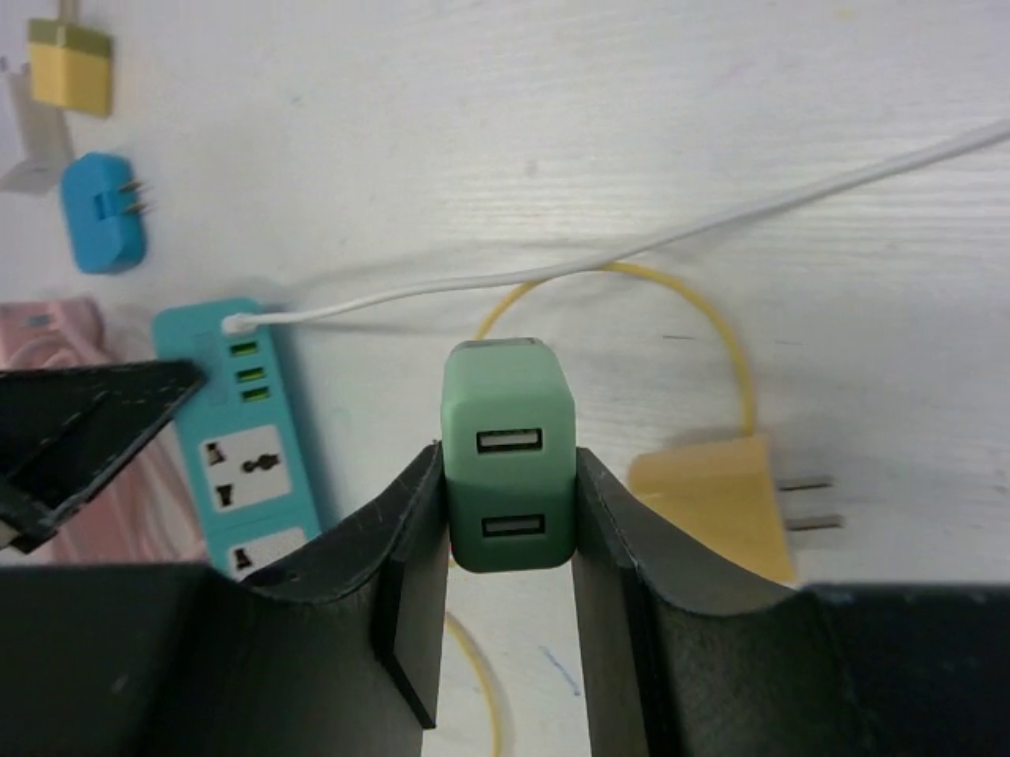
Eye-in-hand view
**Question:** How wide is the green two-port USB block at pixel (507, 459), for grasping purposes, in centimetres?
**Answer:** I'd put it at 2.6 centimetres.

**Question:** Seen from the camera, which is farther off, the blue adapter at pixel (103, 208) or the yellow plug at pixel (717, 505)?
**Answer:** The blue adapter is further.

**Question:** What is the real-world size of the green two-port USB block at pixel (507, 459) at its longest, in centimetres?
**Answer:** close to 5.2 centimetres

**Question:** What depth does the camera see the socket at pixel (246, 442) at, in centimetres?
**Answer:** 28.0 centimetres from the camera.

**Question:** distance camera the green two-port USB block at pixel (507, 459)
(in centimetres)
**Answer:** Roughly 12.3 centimetres from the viewpoint.

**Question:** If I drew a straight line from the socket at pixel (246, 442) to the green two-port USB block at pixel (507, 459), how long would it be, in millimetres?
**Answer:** Estimated: 199 millimetres.

